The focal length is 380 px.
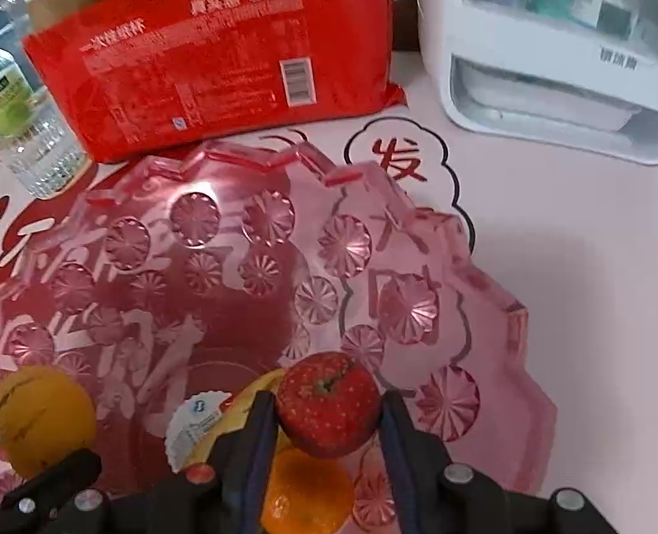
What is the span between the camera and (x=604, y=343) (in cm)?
17.9

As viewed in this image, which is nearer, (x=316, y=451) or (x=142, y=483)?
(x=316, y=451)

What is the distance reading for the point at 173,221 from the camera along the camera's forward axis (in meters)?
0.20

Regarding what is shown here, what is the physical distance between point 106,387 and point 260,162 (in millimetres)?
156

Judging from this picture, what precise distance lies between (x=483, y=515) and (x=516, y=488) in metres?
0.05

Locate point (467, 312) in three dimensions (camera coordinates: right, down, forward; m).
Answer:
(0.052, 0.016, 0.136)

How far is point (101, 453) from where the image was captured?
168 millimetres

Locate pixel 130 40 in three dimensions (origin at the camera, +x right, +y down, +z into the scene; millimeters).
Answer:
(-139, -165, 209)

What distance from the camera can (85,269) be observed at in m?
0.19

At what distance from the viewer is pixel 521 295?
202mm

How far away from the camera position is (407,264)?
0.16 m

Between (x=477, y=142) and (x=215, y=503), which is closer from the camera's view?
(x=215, y=503)

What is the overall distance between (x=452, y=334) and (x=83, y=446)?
164 mm

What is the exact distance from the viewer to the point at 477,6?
0.598 ft

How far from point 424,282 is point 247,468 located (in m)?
0.10

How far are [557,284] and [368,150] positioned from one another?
165 millimetres

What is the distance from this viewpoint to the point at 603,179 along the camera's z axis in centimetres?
24.9

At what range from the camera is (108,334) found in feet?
0.63

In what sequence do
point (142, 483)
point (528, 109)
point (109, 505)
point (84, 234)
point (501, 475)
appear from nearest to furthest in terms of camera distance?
point (109, 505)
point (501, 475)
point (142, 483)
point (84, 234)
point (528, 109)

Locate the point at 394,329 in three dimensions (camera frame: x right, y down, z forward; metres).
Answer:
(0.028, 0.027, 0.162)

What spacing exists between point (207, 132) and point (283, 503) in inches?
10.95

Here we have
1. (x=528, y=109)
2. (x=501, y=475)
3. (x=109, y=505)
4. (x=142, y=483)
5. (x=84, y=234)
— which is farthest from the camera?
(x=528, y=109)
